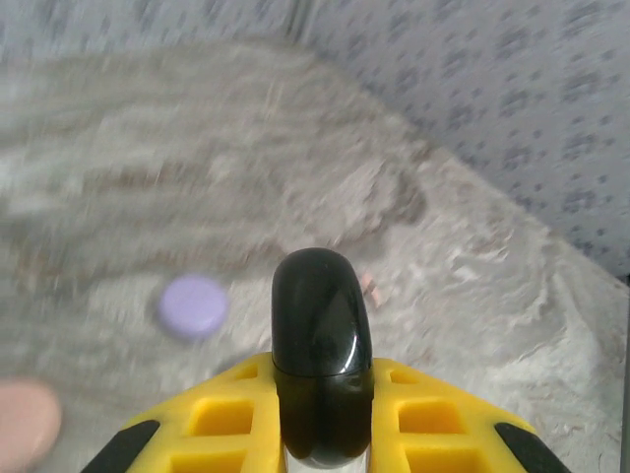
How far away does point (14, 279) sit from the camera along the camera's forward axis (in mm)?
263

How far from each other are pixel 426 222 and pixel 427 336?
0.165 meters

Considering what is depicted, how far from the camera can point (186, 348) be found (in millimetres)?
274

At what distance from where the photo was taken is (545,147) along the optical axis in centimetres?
60.3

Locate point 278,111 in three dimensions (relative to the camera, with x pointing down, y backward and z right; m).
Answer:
(-0.169, -0.522, -0.056)

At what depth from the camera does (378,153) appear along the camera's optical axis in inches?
21.44

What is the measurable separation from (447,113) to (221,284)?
0.528 metres

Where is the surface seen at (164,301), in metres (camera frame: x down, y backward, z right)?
(0.045, -0.273, -0.110)

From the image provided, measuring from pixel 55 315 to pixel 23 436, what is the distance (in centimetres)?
8.1

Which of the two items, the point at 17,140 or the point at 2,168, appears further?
the point at 17,140

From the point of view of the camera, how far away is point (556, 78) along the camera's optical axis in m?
0.557

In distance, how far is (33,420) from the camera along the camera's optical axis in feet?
0.665

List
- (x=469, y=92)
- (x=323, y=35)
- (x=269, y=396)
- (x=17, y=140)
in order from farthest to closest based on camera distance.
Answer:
(x=323, y=35), (x=469, y=92), (x=17, y=140), (x=269, y=396)

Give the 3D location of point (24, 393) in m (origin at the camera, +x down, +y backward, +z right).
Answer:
(0.085, -0.208, -0.161)

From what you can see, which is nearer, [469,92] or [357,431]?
[357,431]

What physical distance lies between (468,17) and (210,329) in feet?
1.958

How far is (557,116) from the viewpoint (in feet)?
1.889

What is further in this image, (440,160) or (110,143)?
(440,160)

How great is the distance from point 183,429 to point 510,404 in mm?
362

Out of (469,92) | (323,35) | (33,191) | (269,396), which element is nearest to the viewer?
(269,396)

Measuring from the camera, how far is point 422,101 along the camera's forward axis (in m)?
0.685

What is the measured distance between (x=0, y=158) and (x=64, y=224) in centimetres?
8.9

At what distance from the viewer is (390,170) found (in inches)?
20.70
